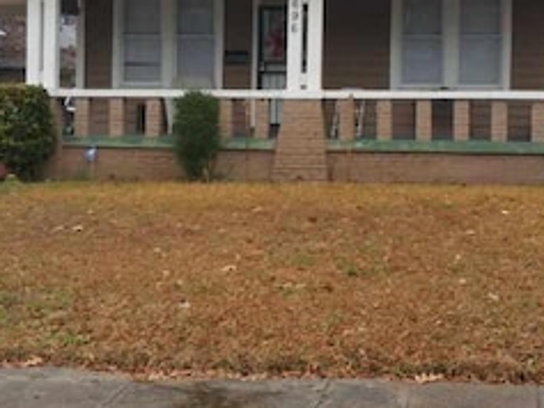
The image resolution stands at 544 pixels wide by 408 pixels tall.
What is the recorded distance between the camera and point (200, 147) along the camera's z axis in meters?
15.6

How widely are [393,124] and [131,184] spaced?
4849 millimetres

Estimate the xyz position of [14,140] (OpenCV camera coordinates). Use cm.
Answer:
(-376, -93, 1571)

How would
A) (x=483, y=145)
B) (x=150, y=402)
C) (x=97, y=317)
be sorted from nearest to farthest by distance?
(x=150, y=402), (x=97, y=317), (x=483, y=145)

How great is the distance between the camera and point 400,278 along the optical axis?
878cm

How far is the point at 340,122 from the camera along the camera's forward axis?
628 inches

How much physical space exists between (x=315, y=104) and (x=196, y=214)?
4341 millimetres

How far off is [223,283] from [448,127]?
30.4 feet

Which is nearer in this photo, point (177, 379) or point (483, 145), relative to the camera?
point (177, 379)

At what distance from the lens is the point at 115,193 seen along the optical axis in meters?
14.0

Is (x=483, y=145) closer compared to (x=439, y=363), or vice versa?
(x=439, y=363)

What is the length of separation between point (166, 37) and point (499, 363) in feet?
42.0

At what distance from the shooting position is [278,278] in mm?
8849

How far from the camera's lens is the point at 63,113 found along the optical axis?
16.8 metres

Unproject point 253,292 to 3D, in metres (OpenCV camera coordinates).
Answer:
(-0.14, 0.68, 8.41)

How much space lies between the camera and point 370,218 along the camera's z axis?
1156 cm

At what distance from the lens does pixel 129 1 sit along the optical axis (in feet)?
60.8

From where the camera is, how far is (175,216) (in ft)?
39.0

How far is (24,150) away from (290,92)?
13.1 ft

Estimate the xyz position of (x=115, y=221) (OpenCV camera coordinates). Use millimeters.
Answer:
(-1687, 181, 11664)

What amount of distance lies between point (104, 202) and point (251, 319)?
5.72 m

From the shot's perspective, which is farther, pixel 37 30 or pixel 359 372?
pixel 37 30

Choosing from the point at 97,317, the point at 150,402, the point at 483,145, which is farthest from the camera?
the point at 483,145
